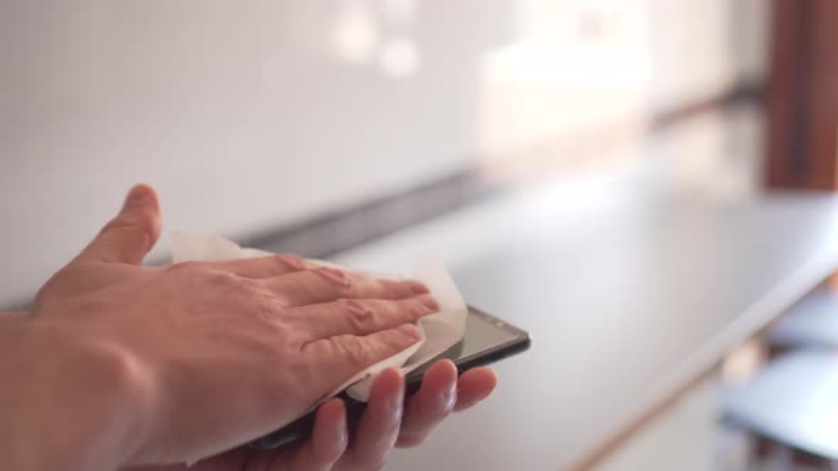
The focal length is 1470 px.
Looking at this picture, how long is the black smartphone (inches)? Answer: around 5.5 inches
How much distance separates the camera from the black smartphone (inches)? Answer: 26.9 inches, roughly.
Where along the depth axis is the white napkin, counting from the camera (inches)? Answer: 26.0 inches.
